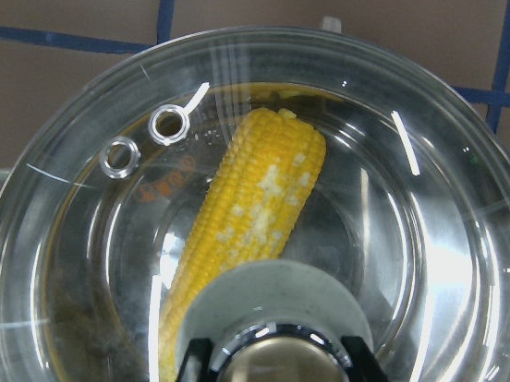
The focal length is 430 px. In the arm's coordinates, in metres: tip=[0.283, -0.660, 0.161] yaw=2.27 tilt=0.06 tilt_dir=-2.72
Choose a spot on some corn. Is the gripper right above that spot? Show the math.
Corn: at (262, 185)
Where the gripper would land: (275, 361)
Error right in the image ≈ 0.000 m
Error up in the image ≈ 0.067 m
Image right, in the arm's axes = (cos(yaw), sin(yaw)) = (cos(2.27), sin(2.27)) = (-0.644, 0.765)
Image up, in the arm's axes = (-sin(yaw), cos(yaw)) = (-0.765, -0.644)
Move = error right × image right + error up × image up = 0.000 × (-0.644, 0.765) + 0.067 × (-0.765, -0.644) = (-0.051, -0.043) m
Target = tip + move = (0.283, -0.660) + (-0.051, -0.043) = (0.232, -0.703) m
Distance to move = √((-0.051)² + (-0.043)²) = 0.067 m
Lined up (within 0.02 m)? 0.067 ≥ 0.02, so no
